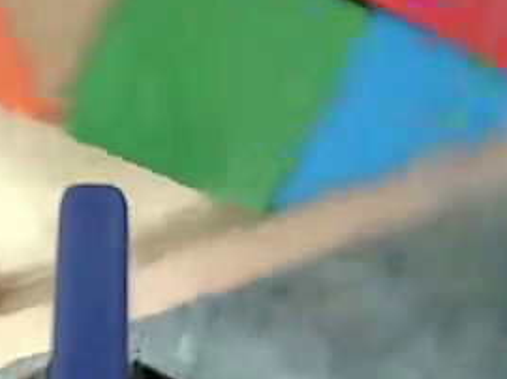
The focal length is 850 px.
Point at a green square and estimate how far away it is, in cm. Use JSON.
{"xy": [207, 81], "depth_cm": 13.2}
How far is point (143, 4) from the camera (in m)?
0.12
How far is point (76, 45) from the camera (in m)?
0.13
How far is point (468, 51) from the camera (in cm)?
13.5
